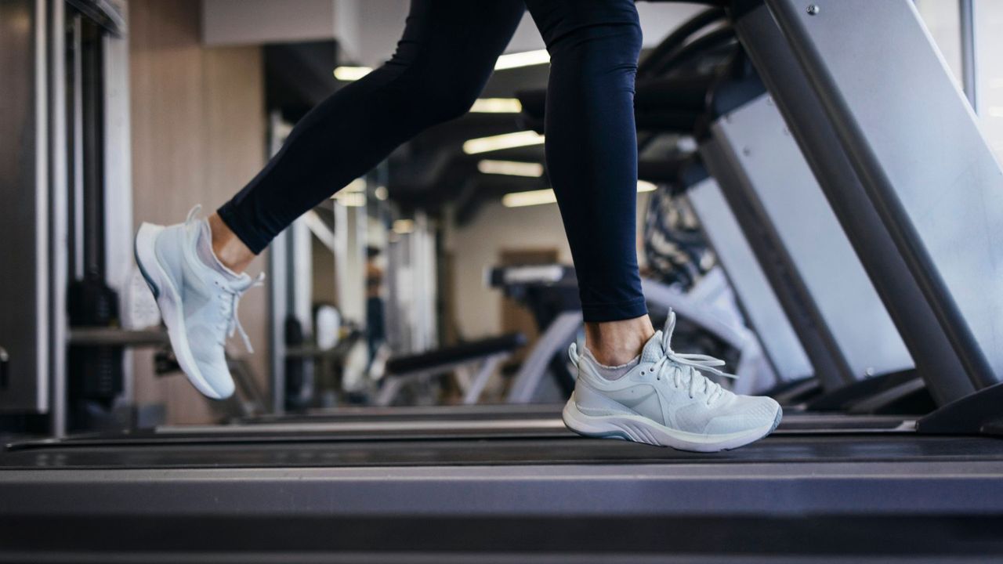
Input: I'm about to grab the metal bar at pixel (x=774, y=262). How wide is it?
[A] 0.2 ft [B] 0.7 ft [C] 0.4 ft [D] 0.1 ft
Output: A
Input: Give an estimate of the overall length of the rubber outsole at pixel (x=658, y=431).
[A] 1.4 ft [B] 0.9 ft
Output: B
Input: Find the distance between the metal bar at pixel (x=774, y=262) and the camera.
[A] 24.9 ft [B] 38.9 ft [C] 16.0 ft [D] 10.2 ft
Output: D
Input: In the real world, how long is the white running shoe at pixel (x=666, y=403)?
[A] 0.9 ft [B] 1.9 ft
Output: A
